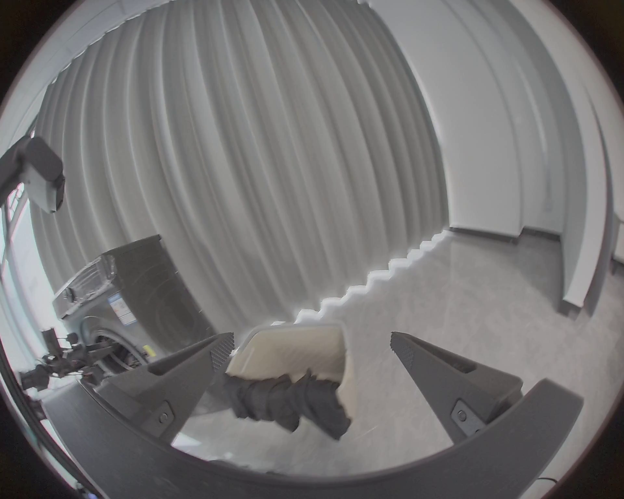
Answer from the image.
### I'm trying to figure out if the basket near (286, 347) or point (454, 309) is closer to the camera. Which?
The basket near (286, 347) is the nearer one.

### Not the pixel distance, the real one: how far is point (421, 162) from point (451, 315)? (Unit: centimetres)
Roughly 119.2 cm in a straight line.

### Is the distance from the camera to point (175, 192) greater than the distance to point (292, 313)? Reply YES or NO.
NO

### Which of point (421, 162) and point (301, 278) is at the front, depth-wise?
point (301, 278)

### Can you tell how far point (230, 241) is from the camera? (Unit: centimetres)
Close to 87.6 cm.

